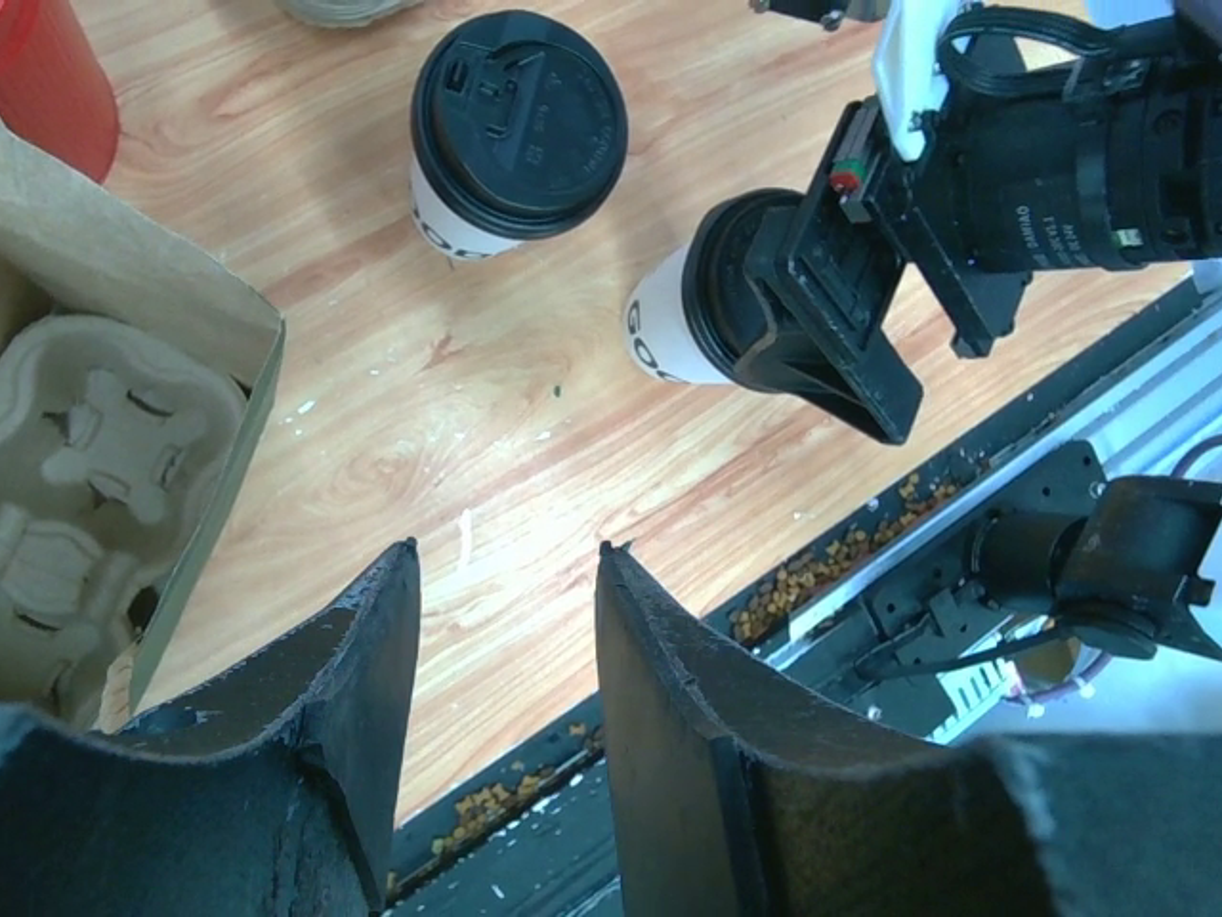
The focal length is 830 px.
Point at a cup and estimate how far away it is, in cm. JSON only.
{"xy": [520, 125], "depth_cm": 32.3}
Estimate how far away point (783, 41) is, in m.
0.489
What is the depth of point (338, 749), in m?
0.075
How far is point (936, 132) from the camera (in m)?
0.228
